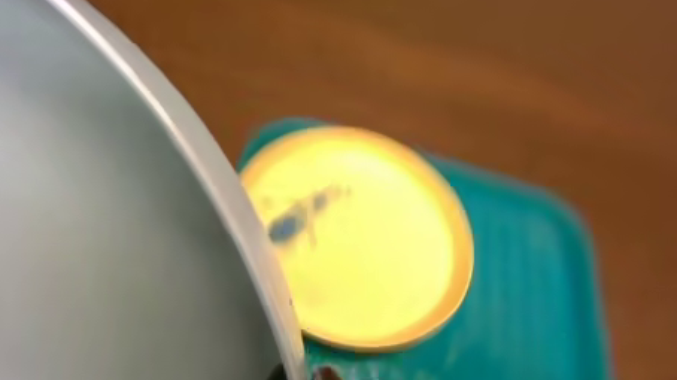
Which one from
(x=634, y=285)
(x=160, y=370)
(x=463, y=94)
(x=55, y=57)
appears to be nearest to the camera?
(x=55, y=57)

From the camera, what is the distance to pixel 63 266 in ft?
0.380

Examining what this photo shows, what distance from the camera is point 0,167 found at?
0.362 feet

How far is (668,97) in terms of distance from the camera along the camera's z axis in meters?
0.578

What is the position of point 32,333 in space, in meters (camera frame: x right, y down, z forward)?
(-0.084, 0.039, 0.124)

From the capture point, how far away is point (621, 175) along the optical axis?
51.8 centimetres

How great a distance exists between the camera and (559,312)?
0.392 metres

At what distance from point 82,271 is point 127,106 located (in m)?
0.049

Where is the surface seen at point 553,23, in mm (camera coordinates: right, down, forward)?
(227, -176, 537)

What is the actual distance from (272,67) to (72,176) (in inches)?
15.14

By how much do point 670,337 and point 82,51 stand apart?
47.9 centimetres

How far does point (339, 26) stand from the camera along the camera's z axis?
0.541 metres

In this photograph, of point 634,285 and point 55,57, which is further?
point 634,285

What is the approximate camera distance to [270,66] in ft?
1.555

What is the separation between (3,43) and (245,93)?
353 mm

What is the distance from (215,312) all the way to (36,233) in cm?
5.1

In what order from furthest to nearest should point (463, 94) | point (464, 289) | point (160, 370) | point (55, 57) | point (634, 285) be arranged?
point (463, 94)
point (634, 285)
point (464, 289)
point (160, 370)
point (55, 57)

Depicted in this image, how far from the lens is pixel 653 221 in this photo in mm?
490

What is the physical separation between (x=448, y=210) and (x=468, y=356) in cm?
11.6

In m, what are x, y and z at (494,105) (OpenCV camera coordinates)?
(0.164, -0.090, 0.531)

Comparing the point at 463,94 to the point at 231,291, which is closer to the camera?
the point at 231,291

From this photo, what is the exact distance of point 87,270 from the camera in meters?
0.115

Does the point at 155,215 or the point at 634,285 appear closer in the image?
the point at 155,215
